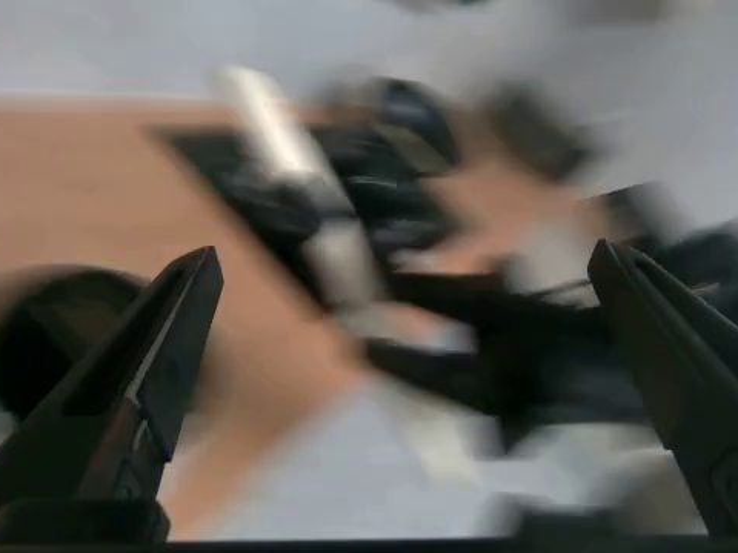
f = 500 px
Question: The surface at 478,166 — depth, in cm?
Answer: 168.7 cm, roughly.

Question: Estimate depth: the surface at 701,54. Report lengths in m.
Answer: Close to 1.751 m.

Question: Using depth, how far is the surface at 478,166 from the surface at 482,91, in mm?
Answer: 442 mm

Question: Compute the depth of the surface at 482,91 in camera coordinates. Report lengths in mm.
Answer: Roughly 1949 mm.

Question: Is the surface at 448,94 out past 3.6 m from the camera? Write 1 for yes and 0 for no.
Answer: 0

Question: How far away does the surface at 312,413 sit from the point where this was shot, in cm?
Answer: Close to 63.9 cm.

